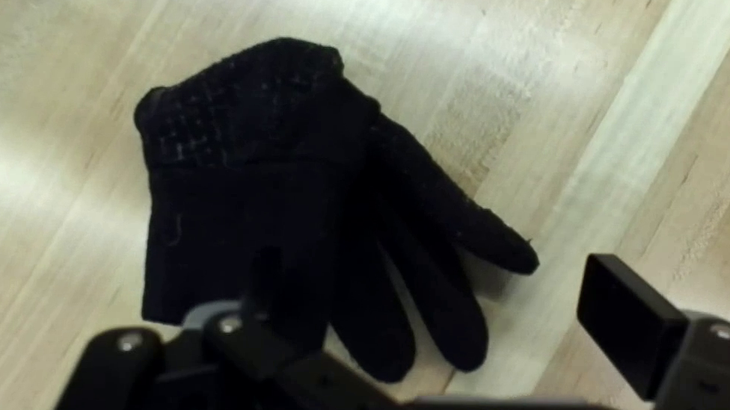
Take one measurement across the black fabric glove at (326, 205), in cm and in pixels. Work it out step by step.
True size ≈ 13.8 cm
Edges: (146, 159), (537, 260)
Apparent size = √((537 − 146)² + (260 − 159)²) = 404 px
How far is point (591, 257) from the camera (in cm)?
15.6
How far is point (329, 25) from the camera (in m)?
0.217
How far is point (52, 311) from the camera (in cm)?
21.8
